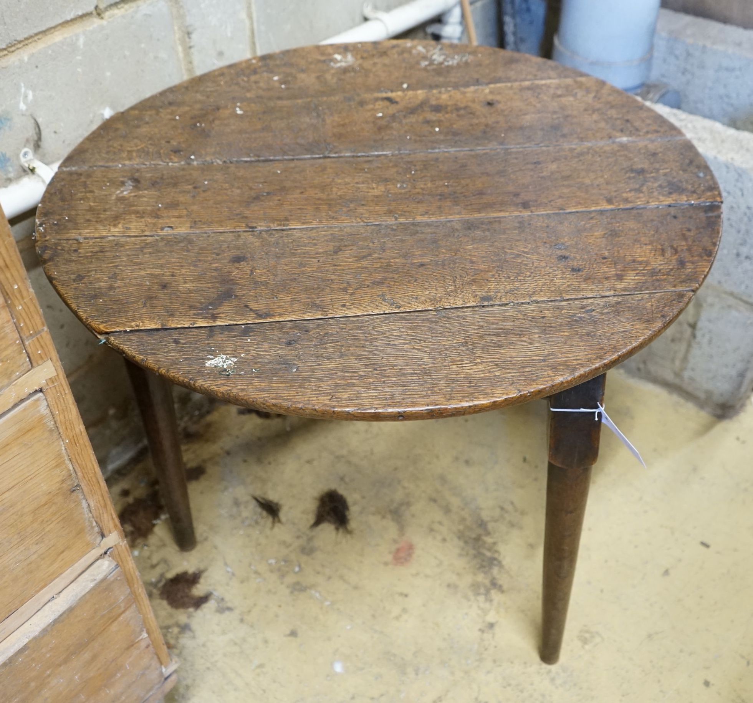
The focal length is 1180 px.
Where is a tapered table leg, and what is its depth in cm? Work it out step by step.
Location: (567, 503)
Endpoints: (546, 663), (583, 383)
Span in pixels = sqrt((583 - 546)^2 + (663 - 383)^2) = 282 px
Real span ≈ 37.5 cm
Distance = focal length * real span / span in pixels = 1180 * 37.5 / 282 = 156.9 cm
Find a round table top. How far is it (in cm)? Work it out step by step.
Location: (379, 230)
Endpoints: (37, 235), (717, 220)
Span in pixels = sqrt((717 - 37)^2 + (235 - 220)^2) = 680 px
Real span ≈ 87.5 cm
Distance = focal length * real span / span in pixels = 1180 * 87.5 / 680 = 151.8 cm
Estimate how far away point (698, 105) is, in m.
2.345
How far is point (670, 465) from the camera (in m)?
2.106
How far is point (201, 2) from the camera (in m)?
1.882
